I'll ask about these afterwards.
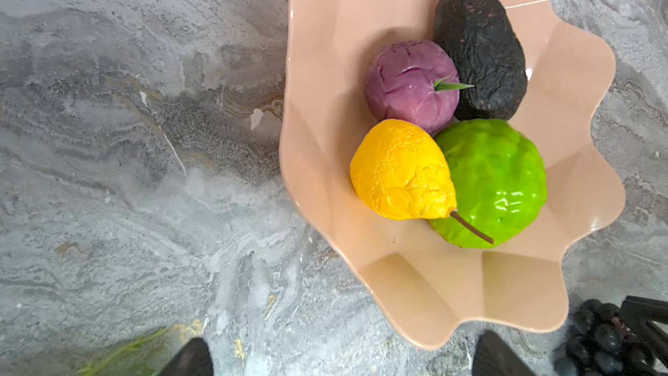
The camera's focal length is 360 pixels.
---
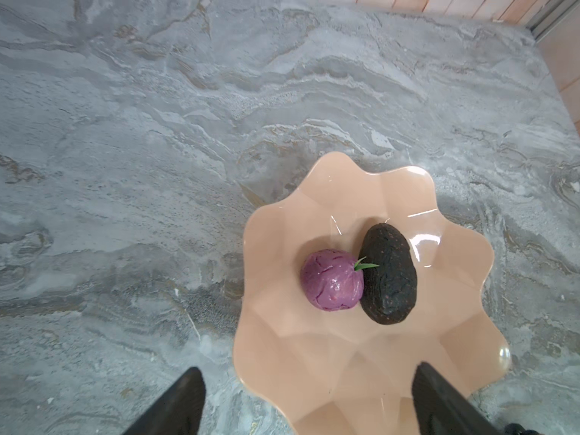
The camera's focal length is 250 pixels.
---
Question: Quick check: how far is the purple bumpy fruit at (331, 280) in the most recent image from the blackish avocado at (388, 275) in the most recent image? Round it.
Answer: 6 cm or so.

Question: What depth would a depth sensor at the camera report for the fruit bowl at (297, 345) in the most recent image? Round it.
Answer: Depth: 22 cm.

